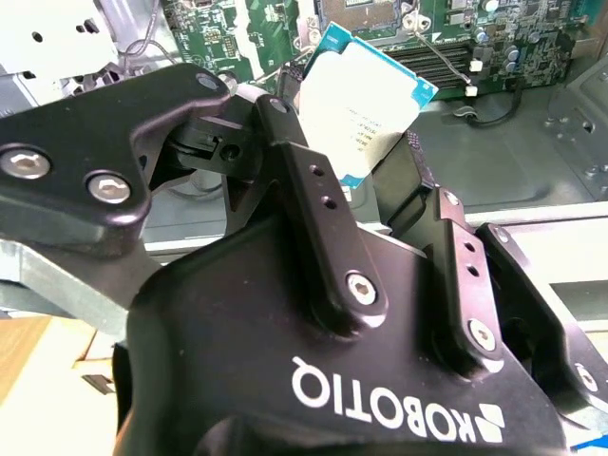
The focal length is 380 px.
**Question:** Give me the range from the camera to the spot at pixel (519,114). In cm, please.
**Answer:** 29.3

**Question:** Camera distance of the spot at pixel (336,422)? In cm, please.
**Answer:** 5.2

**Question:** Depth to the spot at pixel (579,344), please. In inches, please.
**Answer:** 3.4

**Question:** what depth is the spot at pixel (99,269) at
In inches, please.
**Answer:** 2.5

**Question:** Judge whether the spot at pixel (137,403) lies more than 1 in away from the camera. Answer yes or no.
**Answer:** Yes.

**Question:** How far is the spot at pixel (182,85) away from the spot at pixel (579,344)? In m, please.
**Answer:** 0.112

